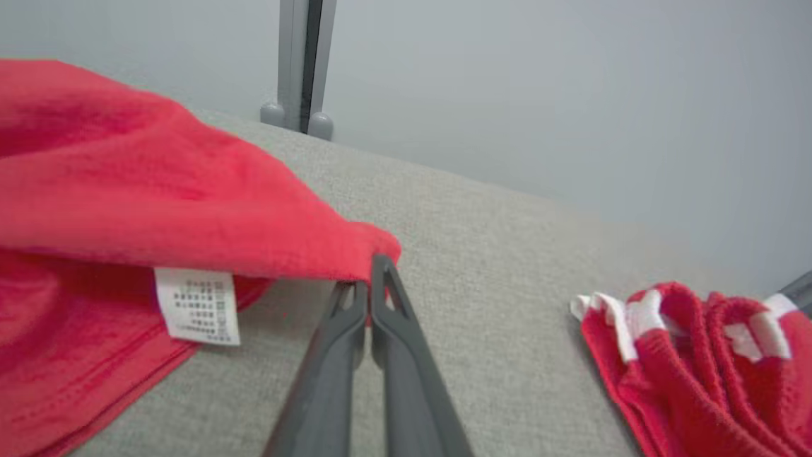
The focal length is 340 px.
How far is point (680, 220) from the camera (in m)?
0.568
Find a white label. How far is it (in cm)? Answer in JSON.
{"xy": [197, 305], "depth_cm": 11.2}
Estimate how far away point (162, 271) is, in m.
0.109
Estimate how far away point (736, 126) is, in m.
0.459
